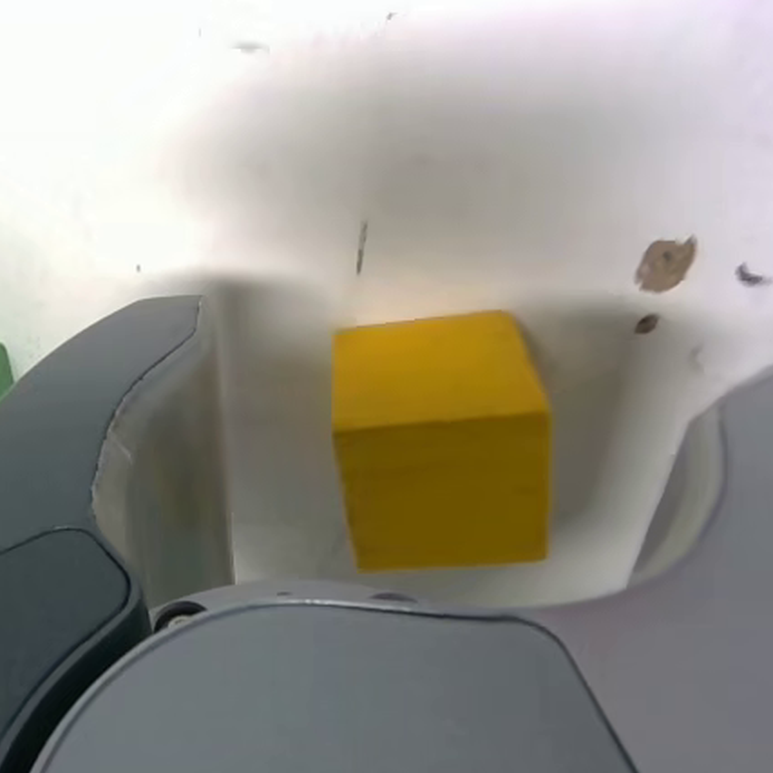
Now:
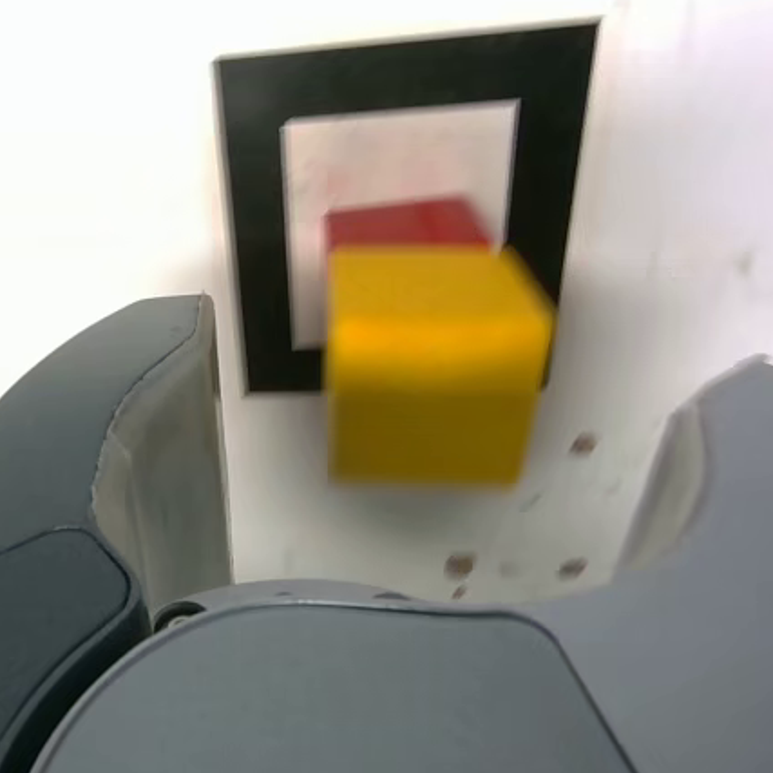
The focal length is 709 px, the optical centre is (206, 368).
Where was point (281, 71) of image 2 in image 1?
out of view
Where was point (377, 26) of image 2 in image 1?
out of view
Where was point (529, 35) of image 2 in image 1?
out of view
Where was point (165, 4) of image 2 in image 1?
out of view
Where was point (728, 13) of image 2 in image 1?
out of view
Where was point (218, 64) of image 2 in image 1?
out of view
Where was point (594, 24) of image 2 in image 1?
out of view
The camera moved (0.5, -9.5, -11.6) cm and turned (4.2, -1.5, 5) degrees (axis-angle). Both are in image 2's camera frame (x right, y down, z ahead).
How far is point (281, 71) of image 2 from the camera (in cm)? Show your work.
In image 1: out of view, so can't triangulate
Estimated depth ≈ 18.9 cm
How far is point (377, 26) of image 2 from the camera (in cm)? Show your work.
In image 1: out of view, so can't triangulate
Estimated depth ≈ 18.1 cm
